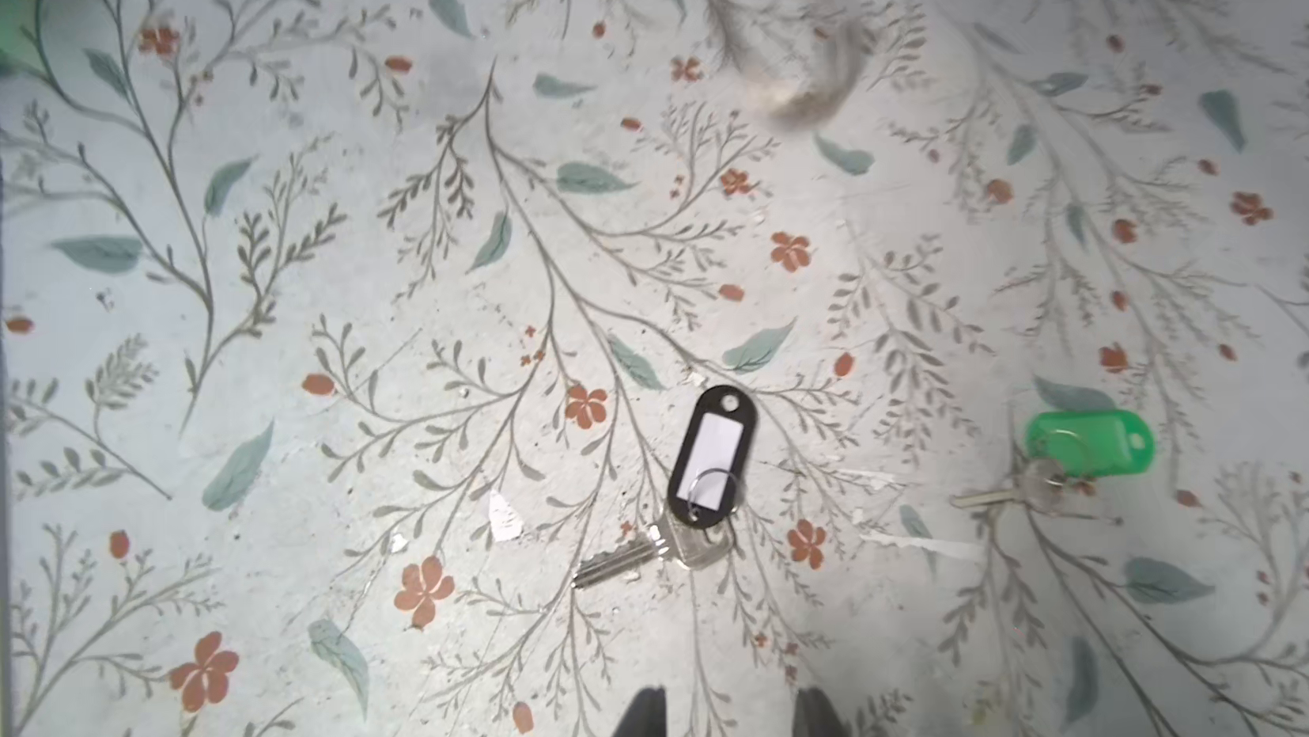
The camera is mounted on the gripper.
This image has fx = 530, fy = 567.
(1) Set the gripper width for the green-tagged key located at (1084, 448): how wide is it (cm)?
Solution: 2.3cm.
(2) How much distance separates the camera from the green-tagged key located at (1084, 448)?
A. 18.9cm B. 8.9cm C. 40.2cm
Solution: A
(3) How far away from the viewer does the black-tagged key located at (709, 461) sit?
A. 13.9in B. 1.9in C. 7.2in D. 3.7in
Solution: C
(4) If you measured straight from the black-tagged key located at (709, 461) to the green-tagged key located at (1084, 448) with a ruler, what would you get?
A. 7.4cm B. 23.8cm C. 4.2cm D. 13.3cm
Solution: D
